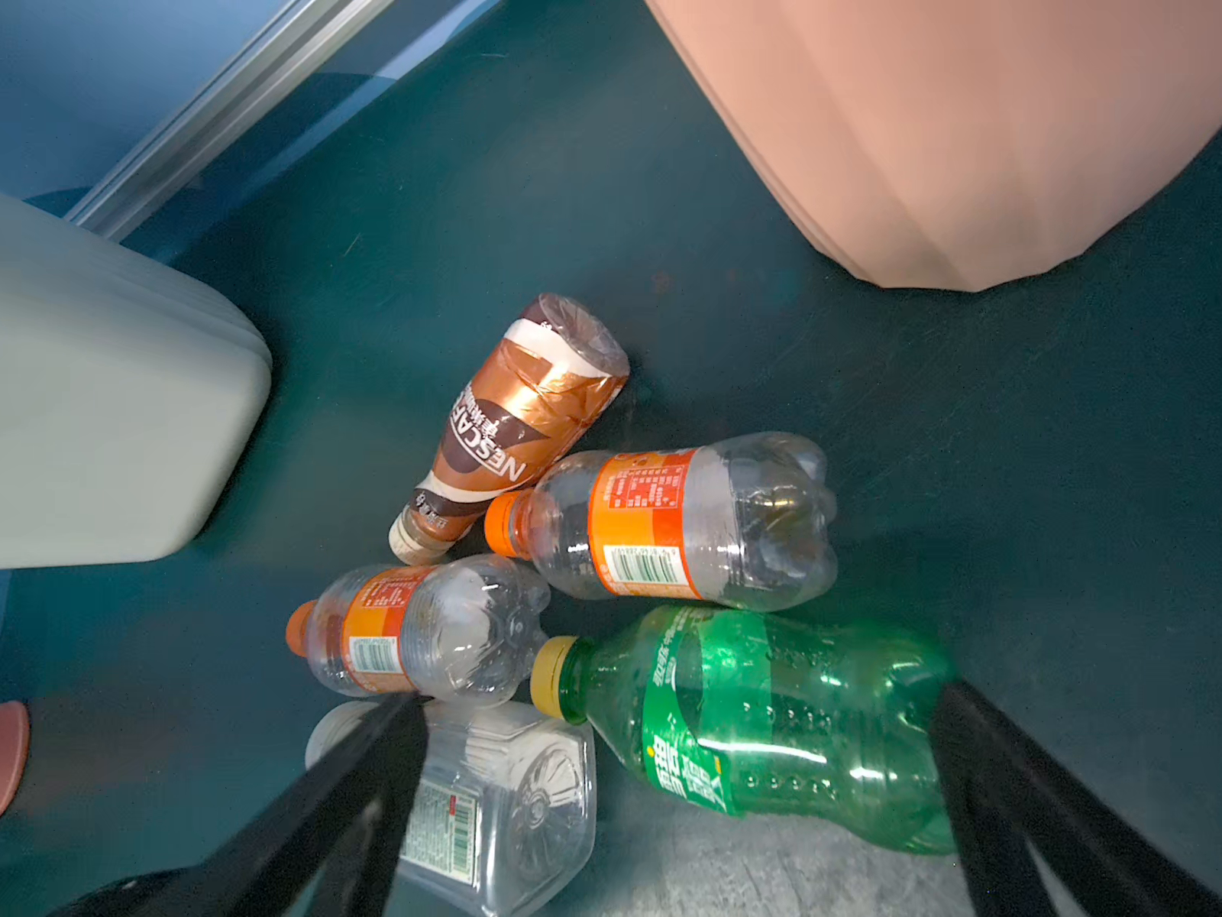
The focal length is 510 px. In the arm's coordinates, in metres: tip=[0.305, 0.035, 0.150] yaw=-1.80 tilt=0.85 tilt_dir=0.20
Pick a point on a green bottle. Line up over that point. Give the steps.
Green bottle: at (780, 716)
Spot straight below the gripper: (765, 660)
Gap right in the image: about 0.004 m
Gap up in the image: about -0.014 m
Image right, in the arm's axes = (cos(yaw), sin(yaw)) = (cos(-1.80), sin(-1.80)) = (-0.227, -0.974)
Image up, in the arm's axes = (-sin(yaw), cos(yaw)) = (0.974, -0.227)
Move = gap right * image right + gap up * image up = 0.004 * (-0.227, -0.974) + (-0.014) * (0.974, -0.227) = (-0.015, -0.001) m
Target = tip + move = (0.305, 0.035) + (-0.015, -0.001) = (0.290, 0.034) m
Distance to move = sqrt((-0.015)^2 + (-0.001)^2) = 0.015 m
Lined up before moving (within 0.02 m)? 0.015 < 0.02, so yes
